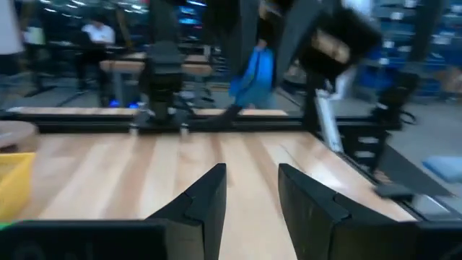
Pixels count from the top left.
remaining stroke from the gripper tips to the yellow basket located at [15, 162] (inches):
6.3
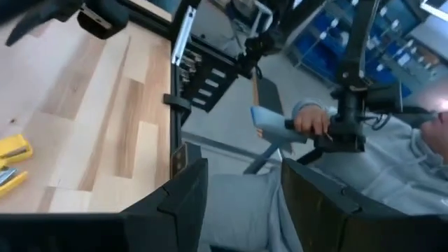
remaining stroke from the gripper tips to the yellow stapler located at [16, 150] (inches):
4.5
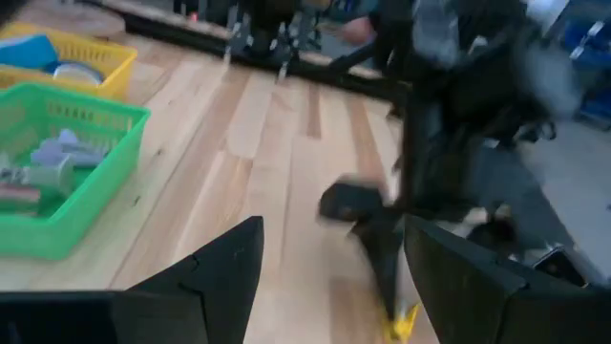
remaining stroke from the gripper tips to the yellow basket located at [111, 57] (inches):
12.3
